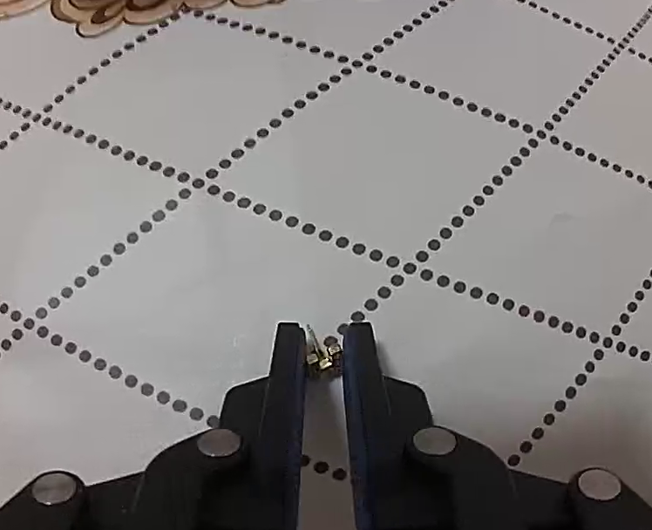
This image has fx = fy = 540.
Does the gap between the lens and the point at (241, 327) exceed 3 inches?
Yes.
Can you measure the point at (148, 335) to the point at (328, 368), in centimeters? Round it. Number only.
5
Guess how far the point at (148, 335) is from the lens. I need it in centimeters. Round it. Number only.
14
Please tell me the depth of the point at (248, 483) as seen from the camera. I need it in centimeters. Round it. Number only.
7
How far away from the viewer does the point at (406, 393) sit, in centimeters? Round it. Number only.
9
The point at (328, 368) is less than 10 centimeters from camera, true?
No.
